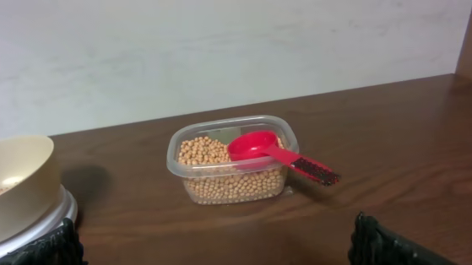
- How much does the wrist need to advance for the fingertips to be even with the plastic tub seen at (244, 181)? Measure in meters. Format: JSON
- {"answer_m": 0.206}
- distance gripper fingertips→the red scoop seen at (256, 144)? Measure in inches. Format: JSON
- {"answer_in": 10.4}
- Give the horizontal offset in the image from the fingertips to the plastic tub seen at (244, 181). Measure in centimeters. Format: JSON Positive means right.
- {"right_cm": 3.8}
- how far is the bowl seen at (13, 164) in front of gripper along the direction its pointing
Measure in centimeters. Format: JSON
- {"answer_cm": 26.5}
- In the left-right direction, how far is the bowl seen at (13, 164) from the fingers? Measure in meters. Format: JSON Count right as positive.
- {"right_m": -0.279}
